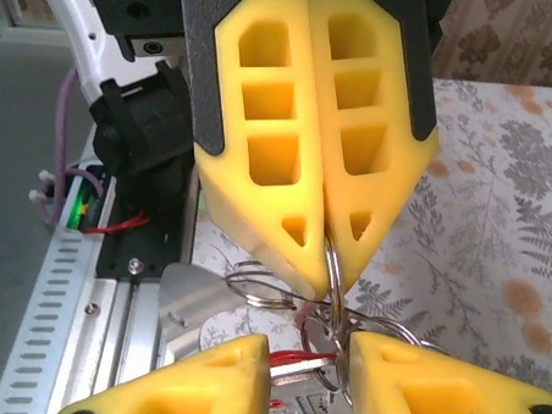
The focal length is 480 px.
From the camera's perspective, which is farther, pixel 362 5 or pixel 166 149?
pixel 166 149

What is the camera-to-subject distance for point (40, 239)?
0.46m

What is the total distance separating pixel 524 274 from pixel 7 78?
2.100ft

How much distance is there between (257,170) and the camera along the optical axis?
0.342 feet

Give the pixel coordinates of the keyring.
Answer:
[334, 263]

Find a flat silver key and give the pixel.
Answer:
(187, 299)

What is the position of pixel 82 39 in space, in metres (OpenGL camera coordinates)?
(-0.149, 0.129, -0.367)

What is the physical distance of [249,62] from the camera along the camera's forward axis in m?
0.10

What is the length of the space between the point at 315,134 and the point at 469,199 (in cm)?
48.9

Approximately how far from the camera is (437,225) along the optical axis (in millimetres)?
508

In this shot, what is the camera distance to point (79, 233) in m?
0.47

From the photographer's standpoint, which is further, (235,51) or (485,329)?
(485,329)

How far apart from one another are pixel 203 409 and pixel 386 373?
2.8 cm

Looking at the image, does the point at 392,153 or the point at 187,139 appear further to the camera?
the point at 187,139

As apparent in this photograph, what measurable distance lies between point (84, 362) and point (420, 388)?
37.7 centimetres

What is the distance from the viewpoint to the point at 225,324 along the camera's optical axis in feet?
1.39

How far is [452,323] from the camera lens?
438mm

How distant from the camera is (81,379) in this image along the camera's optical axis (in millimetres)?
385

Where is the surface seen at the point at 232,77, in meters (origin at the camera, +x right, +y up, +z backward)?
(-0.009, 0.026, -0.095)
